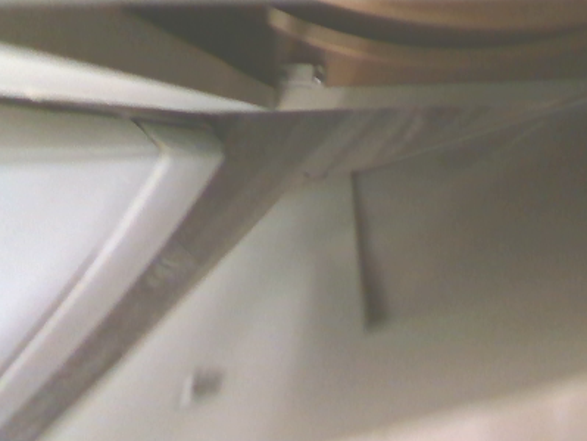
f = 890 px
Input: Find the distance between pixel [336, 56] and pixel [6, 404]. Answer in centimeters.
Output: 39.5 cm.
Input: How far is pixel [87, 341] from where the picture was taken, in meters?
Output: 0.950 m.
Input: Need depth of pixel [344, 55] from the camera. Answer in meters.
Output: 0.781 m.
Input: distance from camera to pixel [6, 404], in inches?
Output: 29.0 in.
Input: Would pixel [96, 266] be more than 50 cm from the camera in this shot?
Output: Yes.
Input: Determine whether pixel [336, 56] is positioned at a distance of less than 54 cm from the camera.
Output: No.
